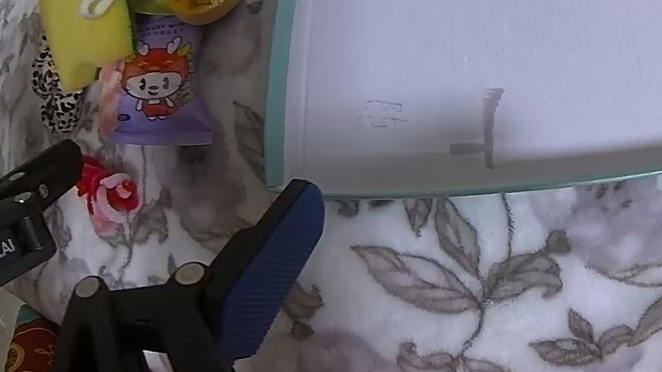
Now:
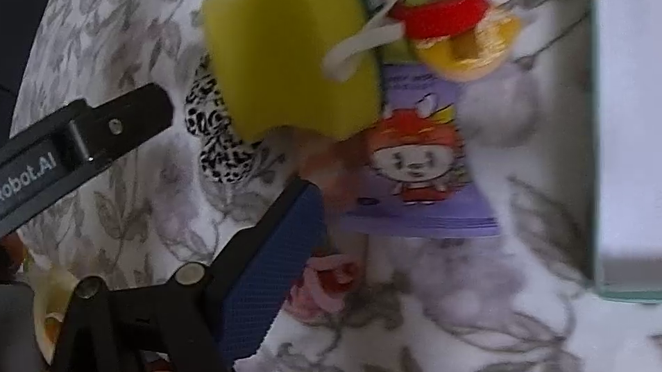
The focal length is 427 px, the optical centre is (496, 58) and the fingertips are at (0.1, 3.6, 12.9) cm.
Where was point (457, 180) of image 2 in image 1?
[182, 98]
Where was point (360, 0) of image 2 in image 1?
out of view
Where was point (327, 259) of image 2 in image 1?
[113, 177]
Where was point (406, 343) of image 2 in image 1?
[171, 253]
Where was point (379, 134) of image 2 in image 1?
[134, 66]
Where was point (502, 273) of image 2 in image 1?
[228, 184]
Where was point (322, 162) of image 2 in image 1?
[108, 99]
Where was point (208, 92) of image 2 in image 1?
[45, 56]
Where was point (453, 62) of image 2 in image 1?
[190, 9]
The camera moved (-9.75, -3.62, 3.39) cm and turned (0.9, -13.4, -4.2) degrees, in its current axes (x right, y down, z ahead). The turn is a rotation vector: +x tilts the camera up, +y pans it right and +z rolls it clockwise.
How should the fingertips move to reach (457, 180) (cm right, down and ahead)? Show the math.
In image 1: (182, 98)
Lens distortion: too large to triangulate
Estimated depth ≈ 16.6 cm
Right of the camera ≈ -1.6 cm
Down from the camera ≈ 4.9 cm
Offset = (right, down, depth) - fingertips = (-1.6, 4.9, 16.6) - (0.1, 3.6, 12.9) = (-1.7, 1.3, 3.7) cm
Would closing now pinch that exact spot? no
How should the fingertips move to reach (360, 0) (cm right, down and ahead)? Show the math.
In image 1: out of view, so can't triangulate
Estimated depth ≈ 15.4 cm
Right of the camera ≈ -5.1 cm
Down from the camera ≈ -2.2 cm
Offset = (right, down, depth) - fingertips = (-5.1, -2.2, 15.4) - (0.1, 3.6, 12.9) = (-5.2, -5.8, 2.5) cm
Would closing now pinch that exact spot? no
